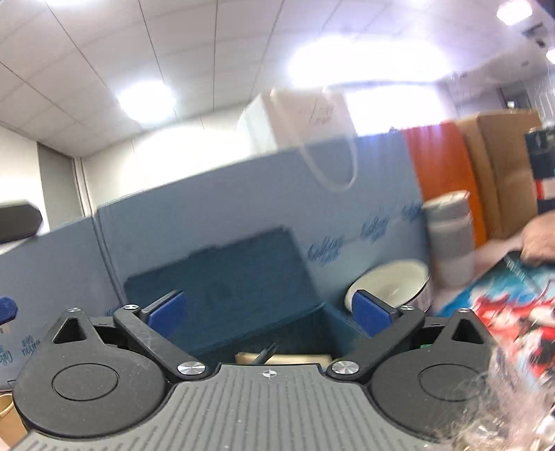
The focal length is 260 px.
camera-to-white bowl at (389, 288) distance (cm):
32.2
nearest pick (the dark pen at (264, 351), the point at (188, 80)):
dark pen at (264, 351)
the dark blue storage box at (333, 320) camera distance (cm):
25.8
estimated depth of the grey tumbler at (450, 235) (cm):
33.4
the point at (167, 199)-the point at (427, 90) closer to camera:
point at (167, 199)
